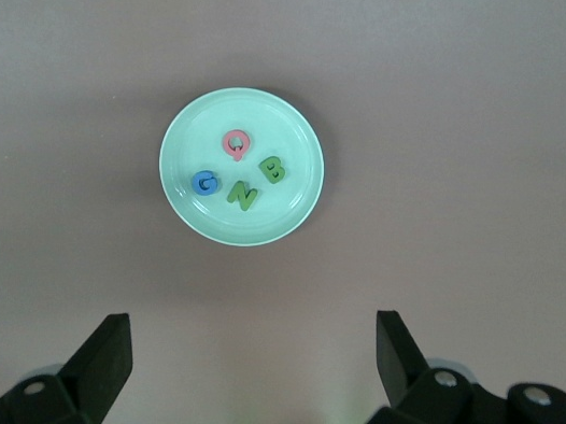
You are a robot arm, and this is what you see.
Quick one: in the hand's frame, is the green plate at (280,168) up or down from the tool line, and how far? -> 1.8 centimeters up
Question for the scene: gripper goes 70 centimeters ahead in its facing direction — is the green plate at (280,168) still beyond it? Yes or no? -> no
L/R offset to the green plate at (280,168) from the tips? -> 1.3 centimeters to the right
